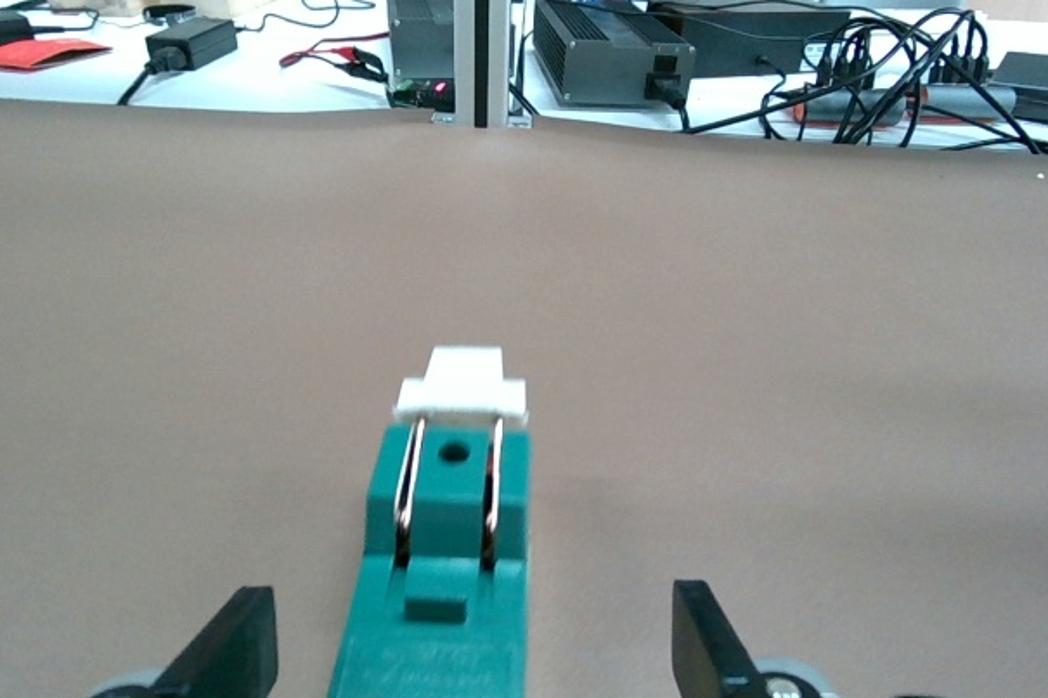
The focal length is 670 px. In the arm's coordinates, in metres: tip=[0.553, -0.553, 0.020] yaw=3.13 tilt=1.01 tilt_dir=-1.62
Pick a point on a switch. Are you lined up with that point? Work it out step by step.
Switch: at (437, 605)
Where the gripper would land if it went straight down: (477, 597)
Error right in the image ≈ -0.009 m
Error up in the image ≈ -0.008 m
Image right, in the arm's axes = (cos(yaw), sin(yaw)) = (cos(3.13), sin(3.13)) = (-1.000, 0.012)
Image up, in the arm's axes = (-sin(yaw), cos(yaw)) = (-0.012, -1.000)
Move = error right × image right + error up × image up = -0.009 × (-1.000, 0.012) + (-0.008) × (-0.012, -1.000) = (0.009, 0.008) m
New position = tip + move = (0.553, -0.553) + (0.009, 0.008) = (0.562, -0.545) m
Distance to move = √(0.009² + 0.008²) = 0.012 m
Lined up (within 0.02 m)? 0.012 < 0.02, so yes
